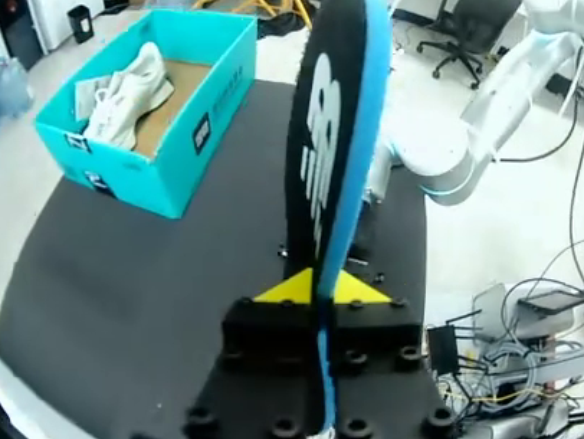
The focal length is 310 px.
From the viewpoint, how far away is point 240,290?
0.436 m

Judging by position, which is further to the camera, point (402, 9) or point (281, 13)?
point (402, 9)

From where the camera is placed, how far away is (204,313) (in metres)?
0.413

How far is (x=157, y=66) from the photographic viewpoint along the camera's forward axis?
0.528 metres

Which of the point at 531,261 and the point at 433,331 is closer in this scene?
the point at 433,331

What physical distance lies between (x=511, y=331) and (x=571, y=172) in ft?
6.597

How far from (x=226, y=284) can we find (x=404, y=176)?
384mm

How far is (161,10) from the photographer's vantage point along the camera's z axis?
0.533 metres

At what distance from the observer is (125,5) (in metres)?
2.537

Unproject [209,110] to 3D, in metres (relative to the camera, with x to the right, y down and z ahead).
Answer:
(-0.139, -0.175, 0.463)

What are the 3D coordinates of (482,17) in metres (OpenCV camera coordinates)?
(1.376, -1.400, 1.498)

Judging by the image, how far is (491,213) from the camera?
149.0 centimetres

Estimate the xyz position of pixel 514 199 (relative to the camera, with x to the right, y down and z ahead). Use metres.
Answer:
(1.406, -0.066, 1.557)

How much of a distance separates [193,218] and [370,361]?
0.448 meters

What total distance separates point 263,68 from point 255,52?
145.8 centimetres

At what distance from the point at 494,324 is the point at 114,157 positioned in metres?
1.190

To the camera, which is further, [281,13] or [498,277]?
[281,13]

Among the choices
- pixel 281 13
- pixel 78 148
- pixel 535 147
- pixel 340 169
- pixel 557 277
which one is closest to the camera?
pixel 340 169

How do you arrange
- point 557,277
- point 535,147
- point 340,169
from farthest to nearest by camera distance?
point 535,147 > point 557,277 > point 340,169

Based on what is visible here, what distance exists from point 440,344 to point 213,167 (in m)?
1.024

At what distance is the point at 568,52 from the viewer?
0.317 metres

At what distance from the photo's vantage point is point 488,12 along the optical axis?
4.698 feet

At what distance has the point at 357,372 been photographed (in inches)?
2.81
